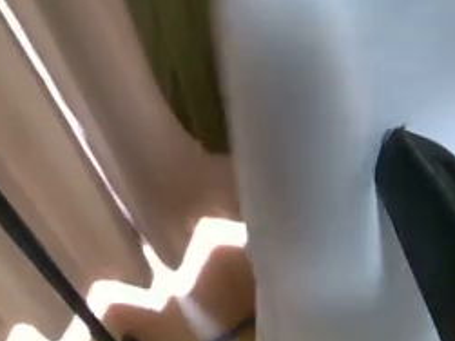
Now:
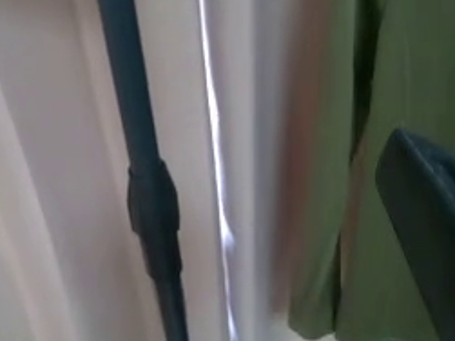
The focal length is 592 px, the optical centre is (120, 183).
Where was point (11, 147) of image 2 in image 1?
out of view
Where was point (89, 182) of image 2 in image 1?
out of view
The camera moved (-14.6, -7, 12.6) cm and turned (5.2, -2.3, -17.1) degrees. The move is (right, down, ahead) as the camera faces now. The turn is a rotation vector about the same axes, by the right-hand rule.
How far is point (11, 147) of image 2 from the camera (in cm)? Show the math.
Same point in image 1: out of view, so can't triangulate
Estimated depth ≈ 60.8 cm
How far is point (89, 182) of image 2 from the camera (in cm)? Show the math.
Same point in image 1: out of view, so can't triangulate
Estimated depth ≈ 65.8 cm
